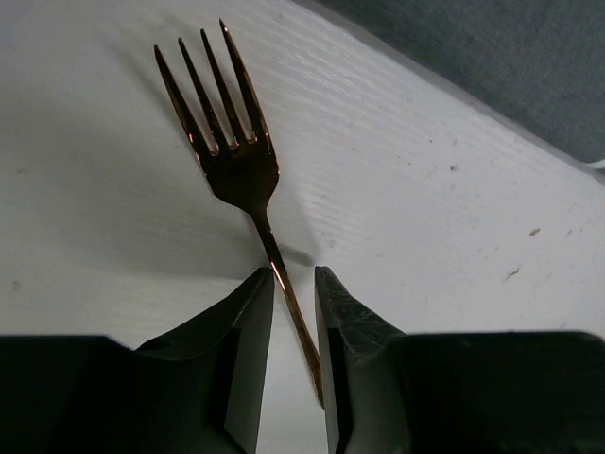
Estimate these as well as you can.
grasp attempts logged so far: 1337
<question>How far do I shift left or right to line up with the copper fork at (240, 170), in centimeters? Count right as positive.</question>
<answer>-1.5</answer>
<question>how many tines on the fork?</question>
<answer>The fork has four tines.</answer>
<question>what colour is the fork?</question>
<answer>The fork is a dark copper brown.</answer>
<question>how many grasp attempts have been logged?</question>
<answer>1337 attempts</answer>
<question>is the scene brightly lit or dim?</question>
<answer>It's dim, with the gripper almost entirely in shadow.</answer>
